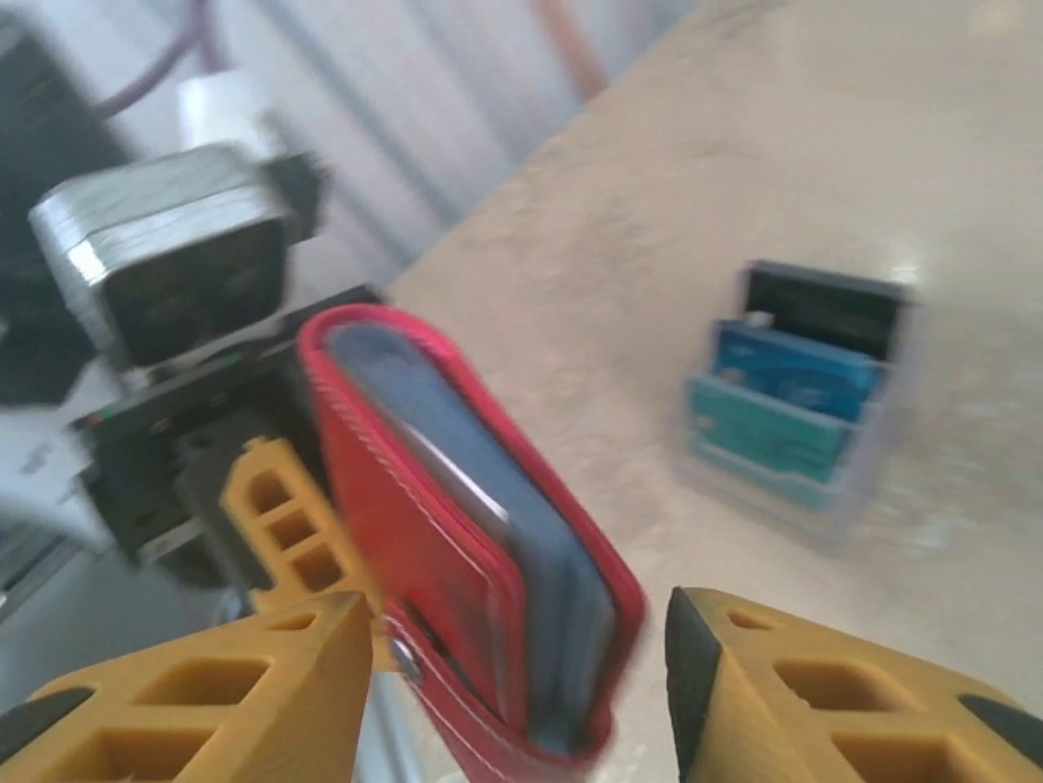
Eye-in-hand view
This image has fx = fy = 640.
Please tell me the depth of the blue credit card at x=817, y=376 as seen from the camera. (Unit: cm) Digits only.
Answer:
32.7
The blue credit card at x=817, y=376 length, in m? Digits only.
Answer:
0.084
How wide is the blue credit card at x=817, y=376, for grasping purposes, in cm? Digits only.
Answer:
3.4
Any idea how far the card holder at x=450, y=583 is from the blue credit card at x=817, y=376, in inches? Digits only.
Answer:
11.2
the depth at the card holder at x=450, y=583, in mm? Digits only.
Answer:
97
